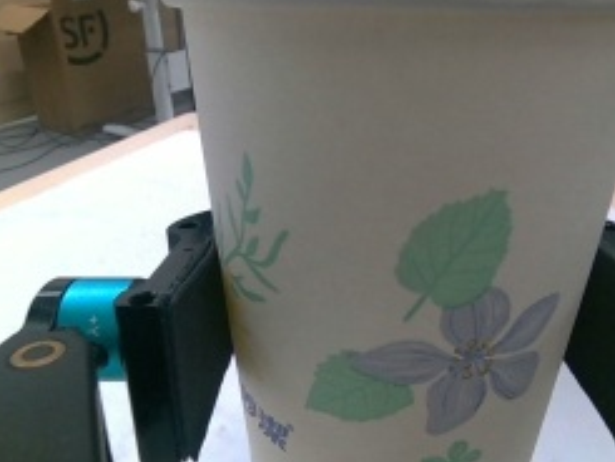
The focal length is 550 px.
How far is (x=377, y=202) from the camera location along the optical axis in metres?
0.064

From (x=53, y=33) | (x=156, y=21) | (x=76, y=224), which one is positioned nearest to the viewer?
(x=76, y=224)

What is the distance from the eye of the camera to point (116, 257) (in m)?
0.365

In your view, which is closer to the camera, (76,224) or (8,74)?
(76,224)

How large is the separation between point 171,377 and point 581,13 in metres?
0.067

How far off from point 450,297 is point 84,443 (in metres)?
0.044

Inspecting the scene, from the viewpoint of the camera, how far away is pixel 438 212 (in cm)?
6.3

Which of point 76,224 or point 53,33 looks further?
point 53,33

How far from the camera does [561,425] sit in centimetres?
23.4

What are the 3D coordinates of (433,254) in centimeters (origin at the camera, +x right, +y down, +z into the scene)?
(1.5, 0.3, 6.6)

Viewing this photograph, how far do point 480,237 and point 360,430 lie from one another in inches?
1.35

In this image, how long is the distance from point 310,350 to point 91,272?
0.304 metres

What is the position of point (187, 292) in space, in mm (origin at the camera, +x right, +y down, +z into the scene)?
(-17, 9, 78)

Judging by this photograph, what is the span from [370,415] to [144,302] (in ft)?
0.116

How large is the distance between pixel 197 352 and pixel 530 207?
5.1 cm

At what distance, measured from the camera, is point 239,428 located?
238 millimetres

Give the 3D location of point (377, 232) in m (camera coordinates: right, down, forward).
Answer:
(0.009, 0.000, 0.065)

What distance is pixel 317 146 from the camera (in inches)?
2.49

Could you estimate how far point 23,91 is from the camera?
2.556 m

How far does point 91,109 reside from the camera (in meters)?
2.372

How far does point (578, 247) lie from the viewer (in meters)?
0.072

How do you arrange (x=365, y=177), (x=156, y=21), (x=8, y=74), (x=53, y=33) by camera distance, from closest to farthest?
1. (x=365, y=177)
2. (x=156, y=21)
3. (x=53, y=33)
4. (x=8, y=74)

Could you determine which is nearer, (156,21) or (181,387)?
(181,387)
